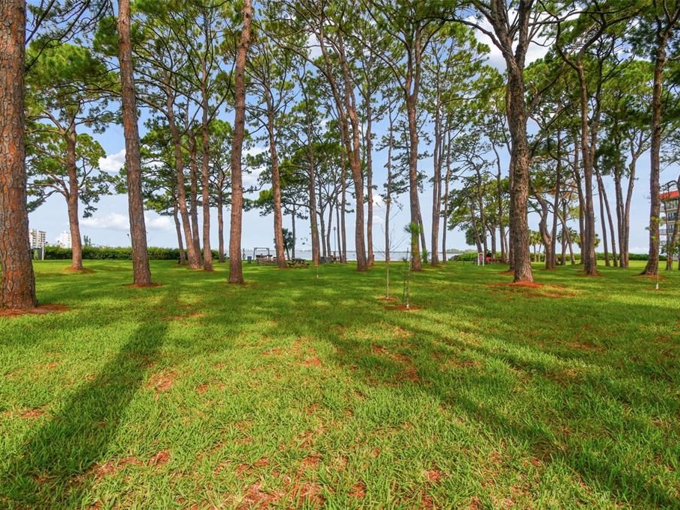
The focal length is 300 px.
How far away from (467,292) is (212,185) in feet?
78.1

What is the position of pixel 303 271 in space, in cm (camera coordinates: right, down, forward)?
(-200, 87, 1557)

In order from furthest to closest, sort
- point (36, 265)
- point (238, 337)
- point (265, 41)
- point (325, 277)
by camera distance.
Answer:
1. point (36, 265)
2. point (265, 41)
3. point (325, 277)
4. point (238, 337)

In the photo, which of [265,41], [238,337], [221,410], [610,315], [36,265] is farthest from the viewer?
[36,265]

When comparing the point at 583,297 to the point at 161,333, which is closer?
the point at 161,333

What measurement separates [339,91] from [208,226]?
11.7 meters

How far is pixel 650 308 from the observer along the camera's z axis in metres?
5.92

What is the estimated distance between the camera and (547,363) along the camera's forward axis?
318 cm

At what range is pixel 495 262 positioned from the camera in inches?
1215

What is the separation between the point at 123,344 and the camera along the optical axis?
11.6ft

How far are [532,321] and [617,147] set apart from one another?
20.9m

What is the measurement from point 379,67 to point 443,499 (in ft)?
69.0

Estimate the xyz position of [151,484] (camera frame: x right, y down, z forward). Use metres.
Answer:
(-0.99, 1.21, 1.50)

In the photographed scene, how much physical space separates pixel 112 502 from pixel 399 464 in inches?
58.3

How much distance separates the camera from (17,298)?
4.90 meters

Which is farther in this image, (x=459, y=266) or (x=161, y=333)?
(x=459, y=266)

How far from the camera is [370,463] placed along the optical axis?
1.72 metres

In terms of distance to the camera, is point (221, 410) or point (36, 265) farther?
point (36, 265)

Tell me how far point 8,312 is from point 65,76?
11146 millimetres

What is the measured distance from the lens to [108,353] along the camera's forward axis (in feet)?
10.6

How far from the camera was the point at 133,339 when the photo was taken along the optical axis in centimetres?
372

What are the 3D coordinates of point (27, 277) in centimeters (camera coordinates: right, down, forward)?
(-564, 42, 501)

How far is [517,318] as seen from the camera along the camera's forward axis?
516 cm
